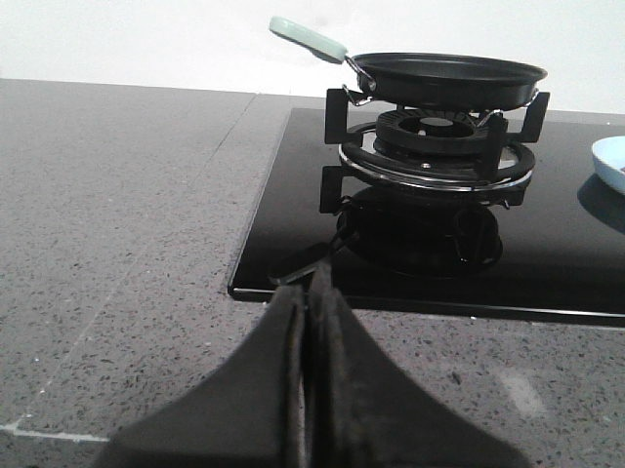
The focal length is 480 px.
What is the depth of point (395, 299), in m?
0.250
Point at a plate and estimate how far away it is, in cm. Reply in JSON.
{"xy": [608, 150], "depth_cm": 44.7}
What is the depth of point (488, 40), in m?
0.668
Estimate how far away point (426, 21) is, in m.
0.662
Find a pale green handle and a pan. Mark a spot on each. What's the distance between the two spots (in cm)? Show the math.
Pale green handle: pixel (322, 46), depth ≈ 36.5 cm
Pan: pixel (437, 82), depth ≈ 34.8 cm
Offset across the image ≈ 8.8 cm
Depth offset = 36.5 − 34.8 = 1.7 cm
Straight-line distance = √(offset across the image² + depth offset²) = √(8.8² + 1.7²) = 9.0 cm
